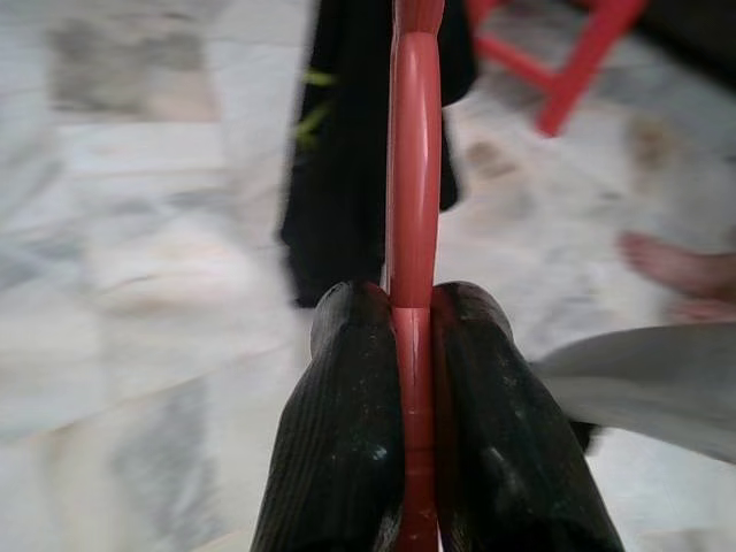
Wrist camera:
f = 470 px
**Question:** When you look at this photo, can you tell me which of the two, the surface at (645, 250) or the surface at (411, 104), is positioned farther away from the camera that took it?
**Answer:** The surface at (645, 250)

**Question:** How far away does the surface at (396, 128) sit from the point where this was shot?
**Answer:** 8.8 centimeters

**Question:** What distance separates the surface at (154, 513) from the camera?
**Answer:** 66.0 centimeters

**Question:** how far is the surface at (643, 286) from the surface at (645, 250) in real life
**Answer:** 7.4 centimeters

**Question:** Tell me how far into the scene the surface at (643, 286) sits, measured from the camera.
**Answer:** 92.4 centimeters

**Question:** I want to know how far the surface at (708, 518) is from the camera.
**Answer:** 83.3 centimeters

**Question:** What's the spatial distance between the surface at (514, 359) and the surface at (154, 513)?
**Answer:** 75.0 centimeters

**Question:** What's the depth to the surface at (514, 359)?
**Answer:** 6.7 centimeters

